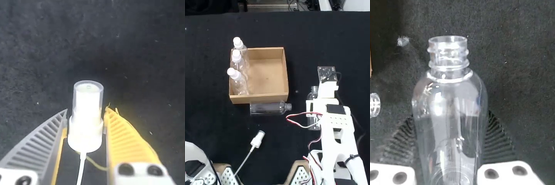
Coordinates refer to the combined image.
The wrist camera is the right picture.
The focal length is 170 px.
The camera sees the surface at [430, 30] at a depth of 14.4 cm.
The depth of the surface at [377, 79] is 14.9 cm.
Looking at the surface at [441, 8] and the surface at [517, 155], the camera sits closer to the surface at [517, 155].
